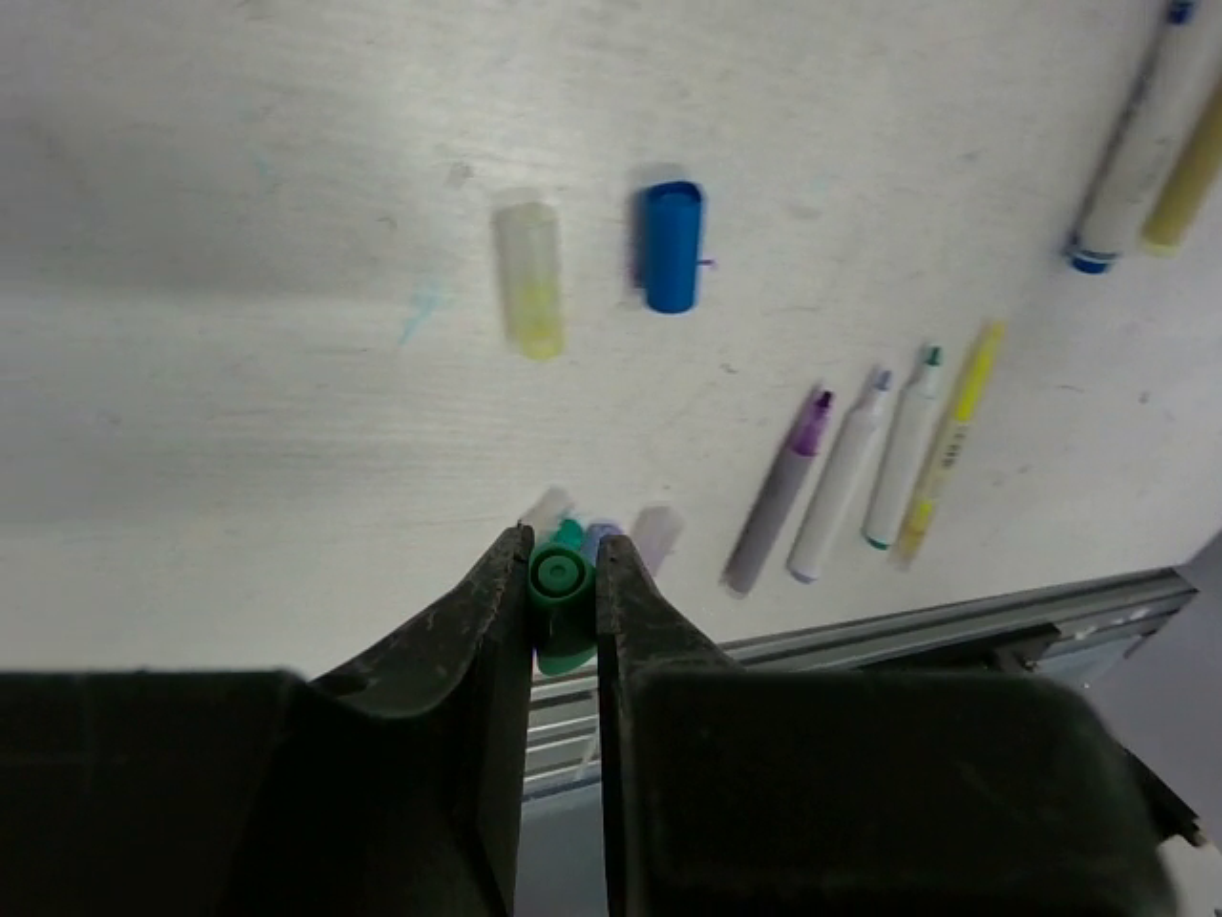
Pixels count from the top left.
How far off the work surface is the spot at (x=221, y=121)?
Roughly 0.0 centimeters.

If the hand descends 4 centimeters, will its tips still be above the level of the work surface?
Yep.

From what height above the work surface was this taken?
Roughly 16.8 centimeters.

